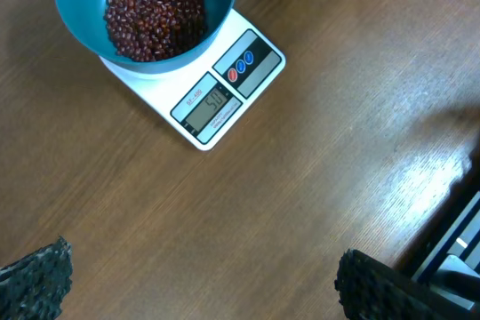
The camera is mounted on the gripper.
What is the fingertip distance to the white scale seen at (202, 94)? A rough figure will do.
The white scale is 26 centimeters away.

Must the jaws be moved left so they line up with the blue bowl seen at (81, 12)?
Yes

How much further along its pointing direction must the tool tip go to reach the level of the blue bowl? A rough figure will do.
About 25 centimeters, forward only.

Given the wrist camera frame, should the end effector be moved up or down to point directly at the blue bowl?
Shift up.

